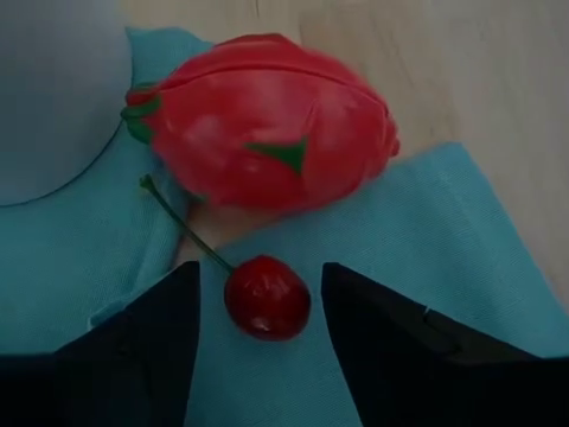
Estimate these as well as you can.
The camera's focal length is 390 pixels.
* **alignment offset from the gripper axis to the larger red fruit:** 0.003 meters to the left, then 0.045 meters up
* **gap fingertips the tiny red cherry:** 0.008 meters
